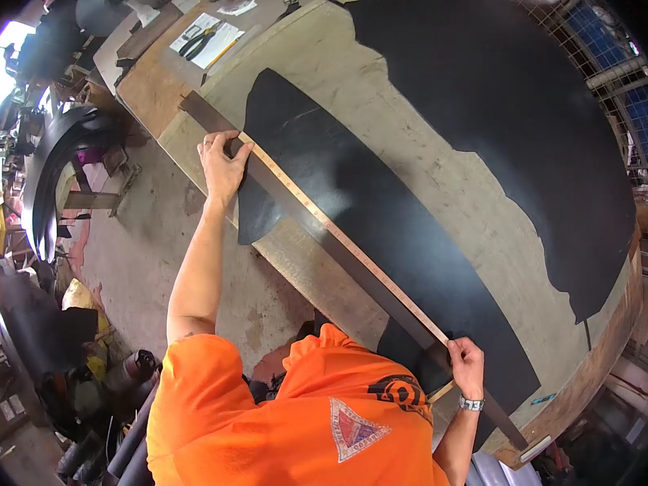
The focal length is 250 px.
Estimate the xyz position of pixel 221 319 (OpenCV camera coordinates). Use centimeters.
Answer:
(-64.1, 47.6, 140.7)

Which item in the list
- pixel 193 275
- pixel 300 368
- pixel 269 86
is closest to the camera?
pixel 193 275

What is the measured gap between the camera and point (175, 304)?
0.317 metres

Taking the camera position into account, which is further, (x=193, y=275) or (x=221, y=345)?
(x=193, y=275)

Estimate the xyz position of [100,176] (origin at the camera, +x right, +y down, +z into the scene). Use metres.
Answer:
(-1.928, -0.611, 1.443)

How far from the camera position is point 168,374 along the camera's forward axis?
0.655ft

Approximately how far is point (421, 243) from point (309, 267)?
0.747 ft

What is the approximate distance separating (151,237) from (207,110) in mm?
1322

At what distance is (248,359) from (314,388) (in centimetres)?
130.7

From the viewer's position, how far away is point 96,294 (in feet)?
4.739

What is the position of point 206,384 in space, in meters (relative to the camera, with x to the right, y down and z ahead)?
(-0.112, 0.135, 0.190)

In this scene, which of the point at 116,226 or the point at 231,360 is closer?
the point at 231,360

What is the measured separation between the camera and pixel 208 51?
0.453 meters

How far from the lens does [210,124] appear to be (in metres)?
0.460

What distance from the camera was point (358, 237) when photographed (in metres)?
0.468

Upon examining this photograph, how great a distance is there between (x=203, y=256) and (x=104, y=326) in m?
2.100

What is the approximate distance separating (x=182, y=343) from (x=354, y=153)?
0.426 m

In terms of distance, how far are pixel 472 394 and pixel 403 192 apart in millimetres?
419

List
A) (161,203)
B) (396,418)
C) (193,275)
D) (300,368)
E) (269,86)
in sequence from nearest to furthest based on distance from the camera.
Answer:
(396,418) < (193,275) < (300,368) < (269,86) < (161,203)

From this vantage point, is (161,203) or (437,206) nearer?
(437,206)

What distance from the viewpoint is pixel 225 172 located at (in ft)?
1.335

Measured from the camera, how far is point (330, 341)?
47.4 cm

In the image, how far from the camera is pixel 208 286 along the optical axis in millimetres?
356
